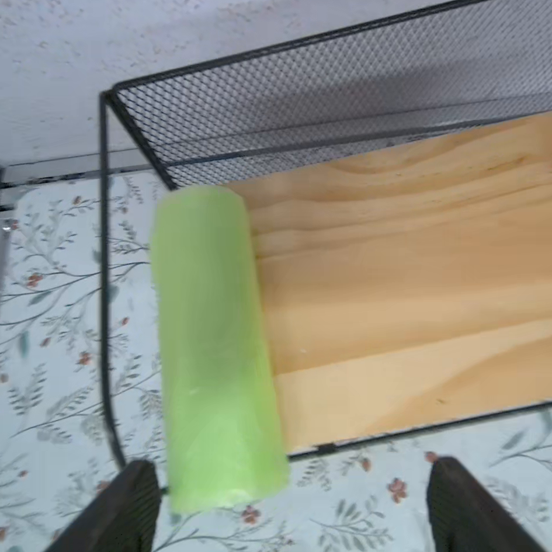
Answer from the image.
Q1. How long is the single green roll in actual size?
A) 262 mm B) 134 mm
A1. B)

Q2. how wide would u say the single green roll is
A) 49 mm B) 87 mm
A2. A)

